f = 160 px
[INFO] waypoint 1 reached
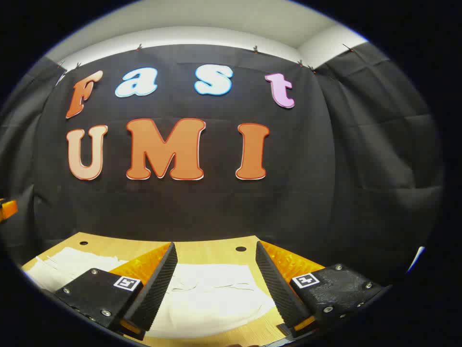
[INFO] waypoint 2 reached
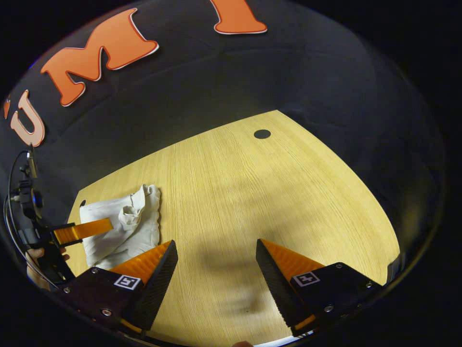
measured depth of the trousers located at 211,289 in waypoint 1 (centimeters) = 35
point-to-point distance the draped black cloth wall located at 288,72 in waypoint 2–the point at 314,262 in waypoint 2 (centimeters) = 63
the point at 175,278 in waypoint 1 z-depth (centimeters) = 39
